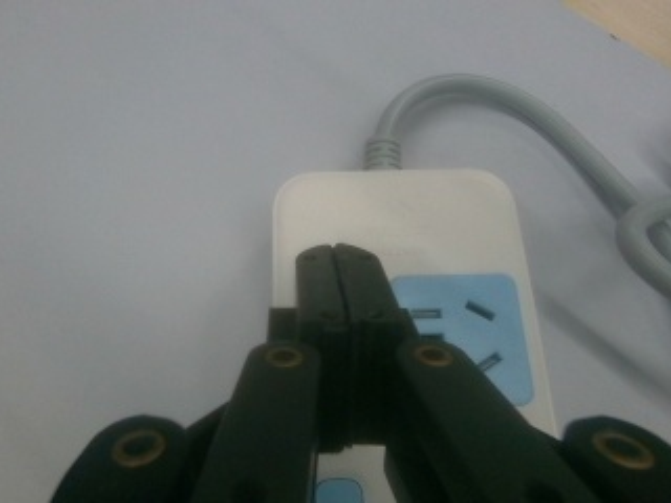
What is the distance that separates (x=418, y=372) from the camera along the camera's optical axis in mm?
69

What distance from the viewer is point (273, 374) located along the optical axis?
0.066 meters

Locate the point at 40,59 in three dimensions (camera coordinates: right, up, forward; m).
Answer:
(-0.122, 0.080, 0.177)

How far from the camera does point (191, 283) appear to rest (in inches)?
5.96

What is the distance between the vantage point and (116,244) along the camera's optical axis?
15.4 cm

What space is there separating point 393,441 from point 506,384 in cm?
5.3

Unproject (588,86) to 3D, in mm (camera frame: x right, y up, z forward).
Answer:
(99, 65, 189)

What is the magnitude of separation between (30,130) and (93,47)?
0.147 ft

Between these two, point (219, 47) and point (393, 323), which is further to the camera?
point (219, 47)

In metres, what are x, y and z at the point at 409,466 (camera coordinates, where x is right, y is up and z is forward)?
(0.011, -0.032, 0.069)

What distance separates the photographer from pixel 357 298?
3.32 inches

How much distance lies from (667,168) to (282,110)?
145 millimetres

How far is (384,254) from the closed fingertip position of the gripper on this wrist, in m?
0.022

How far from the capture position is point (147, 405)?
13.7 centimetres

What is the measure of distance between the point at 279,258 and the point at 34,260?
0.092 metres

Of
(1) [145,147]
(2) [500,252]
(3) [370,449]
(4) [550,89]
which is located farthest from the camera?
(4) [550,89]

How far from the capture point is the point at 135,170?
0.536 ft

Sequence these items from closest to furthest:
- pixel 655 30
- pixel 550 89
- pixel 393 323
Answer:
pixel 393 323 < pixel 550 89 < pixel 655 30

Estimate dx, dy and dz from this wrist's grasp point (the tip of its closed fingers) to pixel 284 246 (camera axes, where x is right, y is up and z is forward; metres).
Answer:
(-0.013, 0.008, 0.015)

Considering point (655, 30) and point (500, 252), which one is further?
point (655, 30)

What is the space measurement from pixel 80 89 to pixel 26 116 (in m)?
0.024

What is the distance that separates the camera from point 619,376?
0.500ft

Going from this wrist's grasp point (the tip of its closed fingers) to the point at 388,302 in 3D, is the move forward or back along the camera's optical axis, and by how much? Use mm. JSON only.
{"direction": "back", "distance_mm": 29}

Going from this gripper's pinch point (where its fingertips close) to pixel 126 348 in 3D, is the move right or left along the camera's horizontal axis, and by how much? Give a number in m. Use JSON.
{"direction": "left", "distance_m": 0.066}

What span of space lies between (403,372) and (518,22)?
0.185 meters

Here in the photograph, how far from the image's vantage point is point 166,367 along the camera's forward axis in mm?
142
